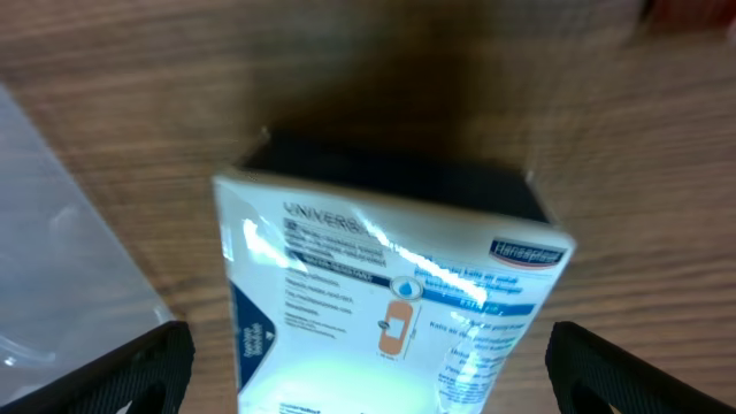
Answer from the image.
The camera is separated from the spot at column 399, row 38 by 10 cm.
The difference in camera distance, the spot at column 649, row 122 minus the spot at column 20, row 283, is -6 cm.
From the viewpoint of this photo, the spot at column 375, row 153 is 12 cm away.
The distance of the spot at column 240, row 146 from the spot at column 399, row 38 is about 6 cm.
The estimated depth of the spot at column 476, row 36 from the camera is 10 cm.
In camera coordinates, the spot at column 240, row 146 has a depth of 12 cm.
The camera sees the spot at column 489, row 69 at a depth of 11 cm.
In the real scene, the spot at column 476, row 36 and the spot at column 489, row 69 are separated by 1 cm, point to point.
